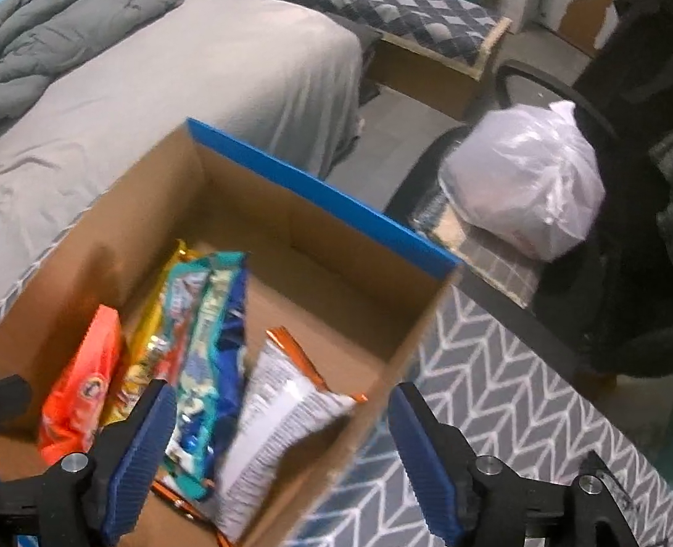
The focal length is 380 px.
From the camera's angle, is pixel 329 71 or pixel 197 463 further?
pixel 329 71

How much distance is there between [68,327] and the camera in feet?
0.805

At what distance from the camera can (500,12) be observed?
1.776m

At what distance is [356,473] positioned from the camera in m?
0.258

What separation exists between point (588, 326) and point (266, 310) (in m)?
0.566

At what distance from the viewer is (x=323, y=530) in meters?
0.237

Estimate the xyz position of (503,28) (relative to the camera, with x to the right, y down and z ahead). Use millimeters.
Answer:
(694, -962, 1172)

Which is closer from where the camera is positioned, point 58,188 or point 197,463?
point 197,463

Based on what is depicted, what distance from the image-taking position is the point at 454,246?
554mm

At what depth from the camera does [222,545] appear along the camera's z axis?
0.705ft

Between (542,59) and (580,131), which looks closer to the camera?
(580,131)

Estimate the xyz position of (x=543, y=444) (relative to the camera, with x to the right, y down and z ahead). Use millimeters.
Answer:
(186, 143, 272)

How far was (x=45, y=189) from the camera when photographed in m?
0.664

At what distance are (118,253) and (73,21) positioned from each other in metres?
1.137

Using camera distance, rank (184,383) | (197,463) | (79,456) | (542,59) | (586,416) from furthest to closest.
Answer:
(542,59)
(586,416)
(184,383)
(197,463)
(79,456)

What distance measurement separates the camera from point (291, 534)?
0.148 meters

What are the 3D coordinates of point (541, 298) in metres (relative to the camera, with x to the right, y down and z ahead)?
(0.348, 0.037, 0.573)

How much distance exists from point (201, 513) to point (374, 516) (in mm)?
129

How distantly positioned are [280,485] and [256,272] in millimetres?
176

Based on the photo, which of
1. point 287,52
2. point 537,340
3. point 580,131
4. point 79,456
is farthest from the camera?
point 287,52

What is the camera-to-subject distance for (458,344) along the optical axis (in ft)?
1.009

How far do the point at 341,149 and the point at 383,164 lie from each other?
15.9cm

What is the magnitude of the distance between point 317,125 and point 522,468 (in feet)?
3.291
